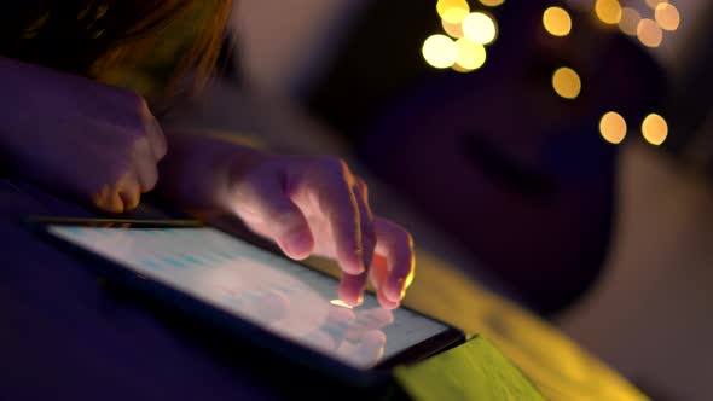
Euclidean the tablet at 259,296–the surface at 25,263 ... 11.6 centimetres
the tablet at 259,296 distance to camera ... 52.5 centimetres
the surface at 59,342 depth value ... 46.5 centimetres
the surface at 25,263 depth from viewpoint ... 49.5 centimetres
the surface at 35,170 observed depth ... 60.2 centimetres
distance between the surface at 59,342 and the surface at 36,308 ... 2.2 centimetres
